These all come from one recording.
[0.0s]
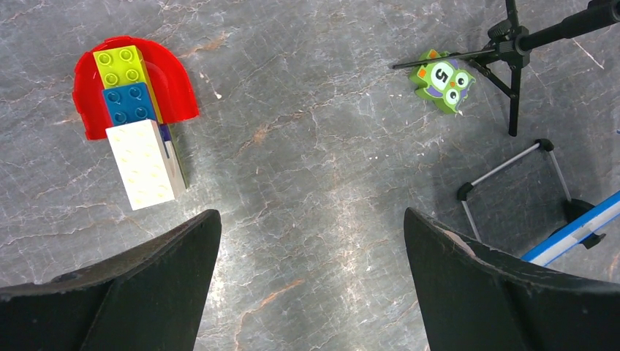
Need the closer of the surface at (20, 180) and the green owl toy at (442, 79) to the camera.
The surface at (20, 180).
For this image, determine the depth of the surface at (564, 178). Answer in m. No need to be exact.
0.44m.
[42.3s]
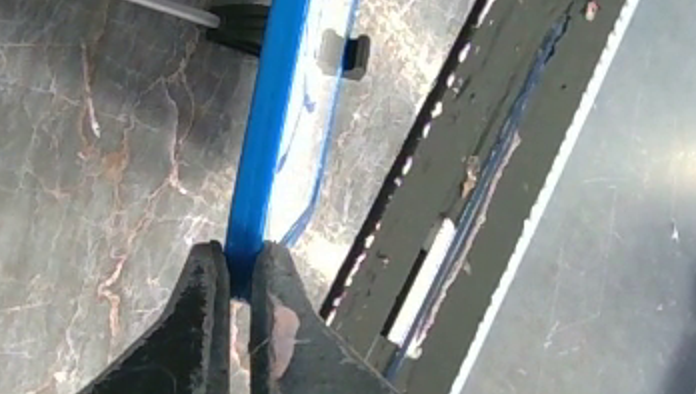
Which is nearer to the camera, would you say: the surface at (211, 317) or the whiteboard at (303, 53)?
The surface at (211, 317).
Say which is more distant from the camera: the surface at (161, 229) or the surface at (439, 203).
The surface at (439, 203).
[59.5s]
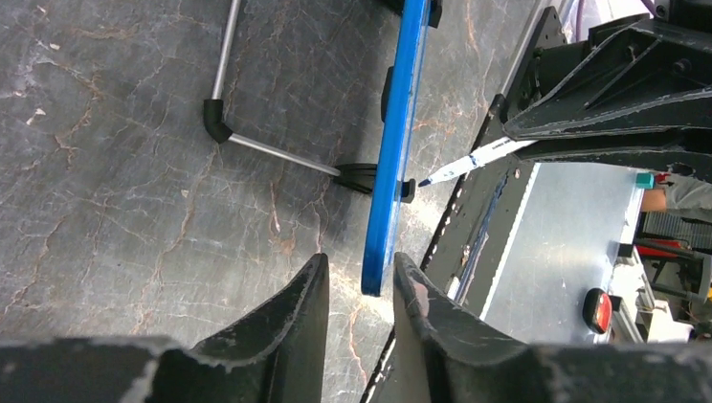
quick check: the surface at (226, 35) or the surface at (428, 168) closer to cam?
The surface at (226, 35).
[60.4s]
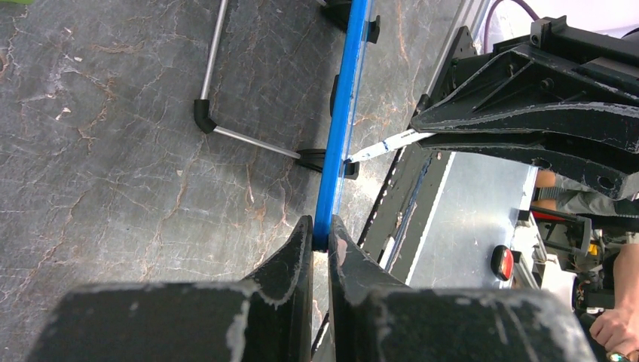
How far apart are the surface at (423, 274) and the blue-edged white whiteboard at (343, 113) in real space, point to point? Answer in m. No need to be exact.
0.43m.
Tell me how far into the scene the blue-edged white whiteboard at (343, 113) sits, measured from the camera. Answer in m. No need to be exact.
0.12m.
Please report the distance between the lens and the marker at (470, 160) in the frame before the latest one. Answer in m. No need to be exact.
0.23m.
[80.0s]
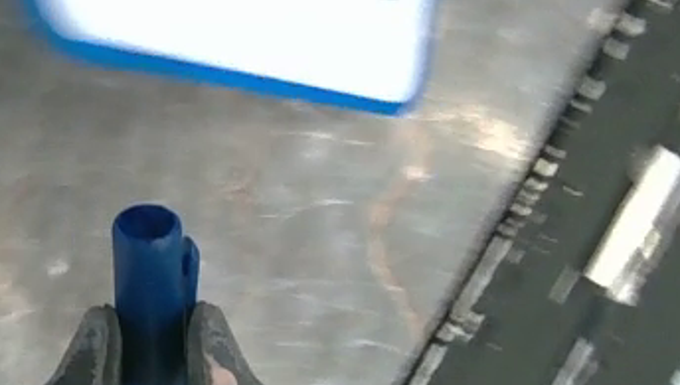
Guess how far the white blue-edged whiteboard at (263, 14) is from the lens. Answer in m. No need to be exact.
0.26m.
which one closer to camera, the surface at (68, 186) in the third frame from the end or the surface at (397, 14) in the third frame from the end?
The surface at (68, 186) in the third frame from the end.
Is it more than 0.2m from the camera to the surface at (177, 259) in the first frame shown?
No.
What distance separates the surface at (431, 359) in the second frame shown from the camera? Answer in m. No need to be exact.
0.47m.
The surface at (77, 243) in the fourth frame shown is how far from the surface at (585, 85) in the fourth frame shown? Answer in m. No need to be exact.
0.30m.
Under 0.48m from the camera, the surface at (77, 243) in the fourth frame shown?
Yes.
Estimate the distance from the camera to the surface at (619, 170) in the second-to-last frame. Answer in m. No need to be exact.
0.17m.
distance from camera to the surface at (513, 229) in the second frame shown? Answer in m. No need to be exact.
0.50m.
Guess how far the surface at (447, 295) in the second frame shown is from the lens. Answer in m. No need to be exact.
0.47m.
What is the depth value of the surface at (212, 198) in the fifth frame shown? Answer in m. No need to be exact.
0.36m.
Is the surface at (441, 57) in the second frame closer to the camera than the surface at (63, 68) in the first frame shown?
No.
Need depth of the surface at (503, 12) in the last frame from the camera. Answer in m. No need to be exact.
0.40m.
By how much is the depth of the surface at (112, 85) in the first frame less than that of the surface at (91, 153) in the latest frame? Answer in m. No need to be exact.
0.09m.
